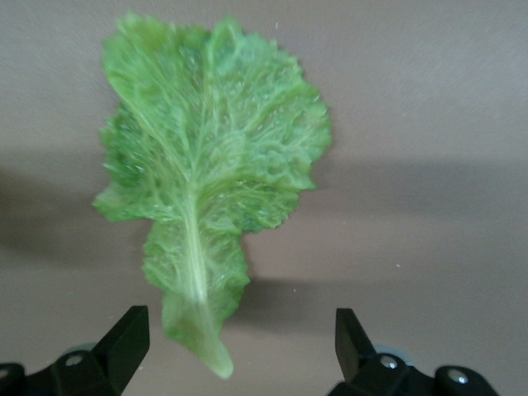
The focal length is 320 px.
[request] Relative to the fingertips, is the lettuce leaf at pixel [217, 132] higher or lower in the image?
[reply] In the image, the lettuce leaf at pixel [217, 132] appears higher than the fingertips.
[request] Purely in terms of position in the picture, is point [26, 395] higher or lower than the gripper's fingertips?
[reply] In the picture, point [26, 395] appears lower than the gripper's fingertips.
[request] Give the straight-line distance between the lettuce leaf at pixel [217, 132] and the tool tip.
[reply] From the fingertips, the distance to the lettuce leaf at pixel [217, 132] comes to 0.093 metres.
